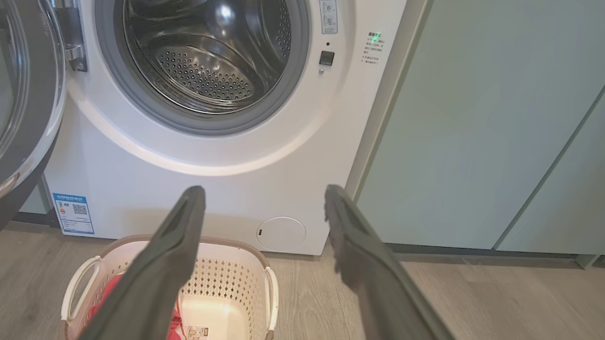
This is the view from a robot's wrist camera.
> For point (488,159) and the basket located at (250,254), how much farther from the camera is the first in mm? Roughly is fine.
Along the optical axis, point (488,159) is offset behind the basket located at (250,254) by 97 mm.
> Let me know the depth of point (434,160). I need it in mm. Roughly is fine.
Measured from the camera, point (434,160) is 639 mm away.
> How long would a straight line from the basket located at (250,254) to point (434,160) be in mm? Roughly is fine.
distance from the basket located at (250,254) to point (434,160) is roughly 406 mm
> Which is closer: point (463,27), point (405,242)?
In the depth comparison of point (463,27) and point (405,242), the closer one is point (463,27).
